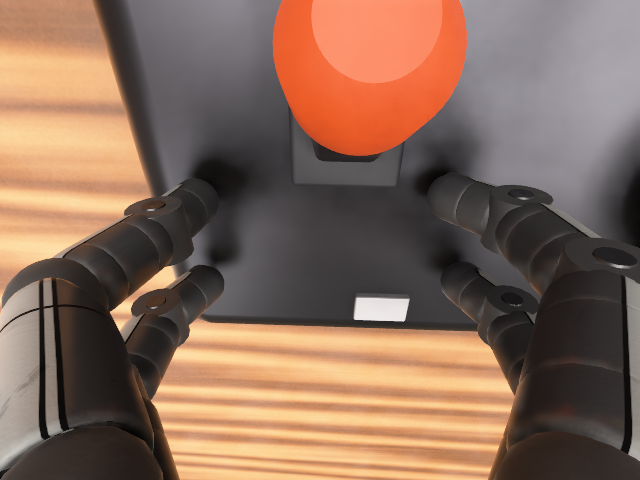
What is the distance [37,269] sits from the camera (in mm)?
75

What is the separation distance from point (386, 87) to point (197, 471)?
0.610 m

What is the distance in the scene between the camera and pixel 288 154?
12.4cm

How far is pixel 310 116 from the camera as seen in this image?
5.2 centimetres

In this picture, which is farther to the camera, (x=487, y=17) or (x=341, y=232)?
(x=341, y=232)

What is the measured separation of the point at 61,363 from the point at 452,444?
497 mm

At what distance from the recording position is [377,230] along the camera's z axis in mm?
142

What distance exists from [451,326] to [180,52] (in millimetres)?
158

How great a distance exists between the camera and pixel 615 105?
0.111 m

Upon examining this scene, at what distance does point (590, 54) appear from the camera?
0.104 metres

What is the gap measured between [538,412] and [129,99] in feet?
0.440

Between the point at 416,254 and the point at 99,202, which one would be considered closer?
the point at 416,254

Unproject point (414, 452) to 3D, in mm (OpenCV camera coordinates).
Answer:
(120, 270, 458)

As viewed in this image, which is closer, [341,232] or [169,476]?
[169,476]

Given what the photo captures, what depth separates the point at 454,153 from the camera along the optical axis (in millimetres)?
122

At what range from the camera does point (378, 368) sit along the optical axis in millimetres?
358

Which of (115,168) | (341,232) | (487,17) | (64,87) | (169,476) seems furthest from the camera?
(115,168)

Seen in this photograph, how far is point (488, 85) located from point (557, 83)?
20mm

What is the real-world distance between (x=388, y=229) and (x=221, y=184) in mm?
66

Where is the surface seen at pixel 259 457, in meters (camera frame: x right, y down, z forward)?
(-0.081, 0.290, 0.480)

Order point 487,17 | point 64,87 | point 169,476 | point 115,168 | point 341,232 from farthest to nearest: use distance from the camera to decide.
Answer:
1. point 115,168
2. point 64,87
3. point 341,232
4. point 487,17
5. point 169,476

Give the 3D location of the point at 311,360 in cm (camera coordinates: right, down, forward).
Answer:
(-0.8, 11.8, 35.4)

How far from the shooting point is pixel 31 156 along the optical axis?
0.776 feet
